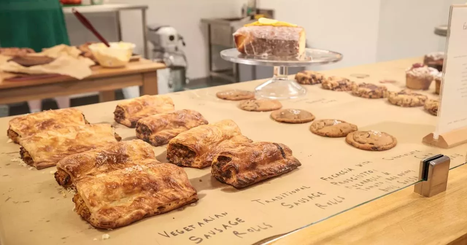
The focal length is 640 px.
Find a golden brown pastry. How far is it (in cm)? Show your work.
Position in the image: (132, 193)
Opposite edges: (76, 205), (189, 183)
Apparent span = √((189 - 76)² + (205 - 183)²) = 115 px
Real span ≈ 16.2 cm
Distance = focal length · real span / apparent span = 640 · 16.2 / 115 = 90.2 cm
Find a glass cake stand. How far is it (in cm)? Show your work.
Position in the image: (281, 70)
Opposite edges: (223, 58), (342, 58)
Apparent span = 342 - 223 = 119 px
Real span ≈ 25.9 cm
Distance = focal length · real span / apparent span = 640 · 25.9 / 119 = 139.3 cm
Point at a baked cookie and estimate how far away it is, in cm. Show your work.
Position in the image: (371, 140)
Opposite edges: (345, 138), (397, 142)
Apparent span = √((397 - 345)² + (142 - 138)²) = 52 px
Real span ≈ 8.8 cm
Distance = focal length · real span / apparent span = 640 · 8.8 / 52 = 108.3 cm
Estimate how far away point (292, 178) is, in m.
0.983
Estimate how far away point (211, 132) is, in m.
1.057
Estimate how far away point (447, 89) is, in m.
1.012
